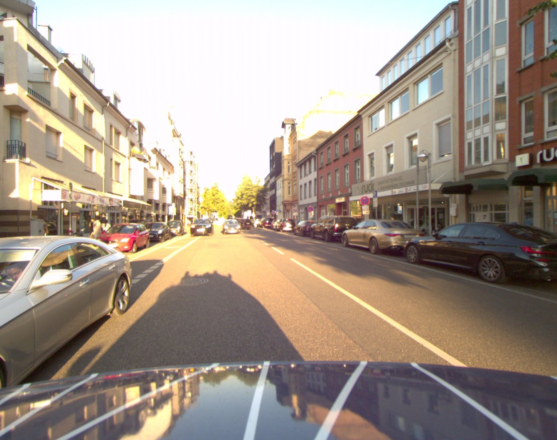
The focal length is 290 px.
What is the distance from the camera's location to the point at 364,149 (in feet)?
75.0

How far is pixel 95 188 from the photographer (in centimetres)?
1967

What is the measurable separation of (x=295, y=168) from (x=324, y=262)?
37266 mm

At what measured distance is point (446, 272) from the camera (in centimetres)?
902

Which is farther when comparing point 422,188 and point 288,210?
point 288,210

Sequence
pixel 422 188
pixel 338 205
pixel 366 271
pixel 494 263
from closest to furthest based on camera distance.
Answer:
pixel 494 263 < pixel 366 271 < pixel 422 188 < pixel 338 205

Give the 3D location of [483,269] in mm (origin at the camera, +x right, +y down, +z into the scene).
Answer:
(4795, 1171, 6953)

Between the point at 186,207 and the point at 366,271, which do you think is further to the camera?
the point at 186,207

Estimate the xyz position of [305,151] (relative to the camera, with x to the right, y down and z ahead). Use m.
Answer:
(3.96, -10.46, 43.77)

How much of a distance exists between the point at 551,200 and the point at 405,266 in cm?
531

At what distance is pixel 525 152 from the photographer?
1067cm

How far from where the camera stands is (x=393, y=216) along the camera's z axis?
22965mm

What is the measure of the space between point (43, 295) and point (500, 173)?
14.0m

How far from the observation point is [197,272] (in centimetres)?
887

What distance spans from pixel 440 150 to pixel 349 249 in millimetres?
6904

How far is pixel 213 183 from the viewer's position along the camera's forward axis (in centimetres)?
6586

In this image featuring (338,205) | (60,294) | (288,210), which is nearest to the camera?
(60,294)

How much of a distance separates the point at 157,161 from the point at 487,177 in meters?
36.0

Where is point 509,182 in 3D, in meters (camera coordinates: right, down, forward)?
(7.61, -1.22, 9.78)

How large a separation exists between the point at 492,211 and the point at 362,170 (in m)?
11.8

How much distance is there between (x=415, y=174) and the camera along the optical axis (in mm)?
14920

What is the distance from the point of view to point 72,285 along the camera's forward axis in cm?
339

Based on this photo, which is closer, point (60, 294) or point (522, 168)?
point (60, 294)
